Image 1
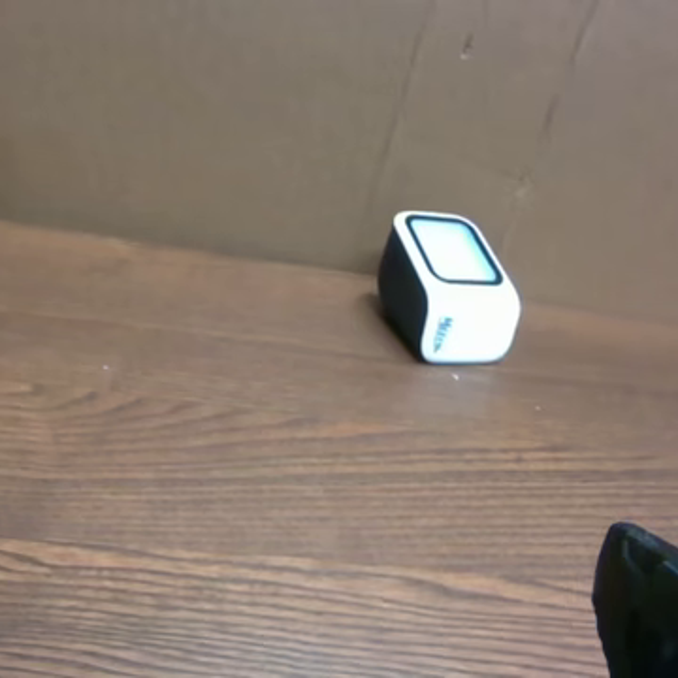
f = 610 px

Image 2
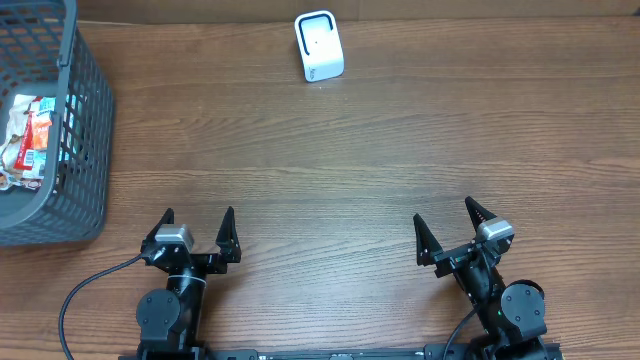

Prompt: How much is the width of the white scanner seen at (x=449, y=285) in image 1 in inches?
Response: 4.6 in

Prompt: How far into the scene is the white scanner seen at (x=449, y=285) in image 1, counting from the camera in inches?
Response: 19.2 in

